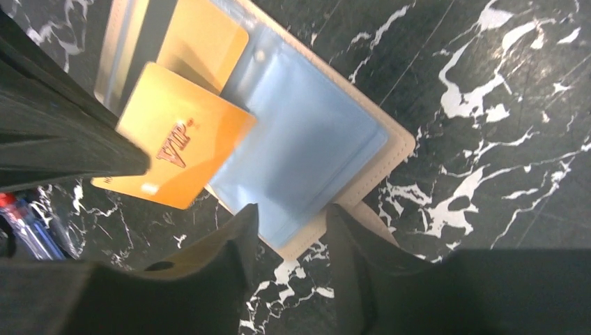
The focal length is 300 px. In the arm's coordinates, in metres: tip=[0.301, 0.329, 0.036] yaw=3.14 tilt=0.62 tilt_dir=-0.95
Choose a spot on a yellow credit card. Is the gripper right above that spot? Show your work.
Yellow credit card: at (185, 125)
Going straight down, the gripper lands at: (292, 192)
Error right in the picture ≈ -0.046 m
Error up in the picture ≈ 0.038 m
Picture right, in the arm's axes = (cos(yaw), sin(yaw)) = (cos(3.14), sin(3.14)) = (-1.000, 0.002)
Picture up, in the arm's axes = (-sin(yaw), cos(yaw)) = (-0.002, -1.000)
Move = error right · picture right + error up · picture up = -0.046 · (-1.000, 0.002) + 0.038 · (-0.002, -1.000) = (0.046, -0.038) m
New position = tip + move = (0.301, 0.329) + (0.046, -0.038) = (0.347, 0.291) m
Length of the move = √(0.046² + (-0.038)²) = 0.060 m
Lined up (within 0.02 m)? 0.060 ≥ 0.02, so no
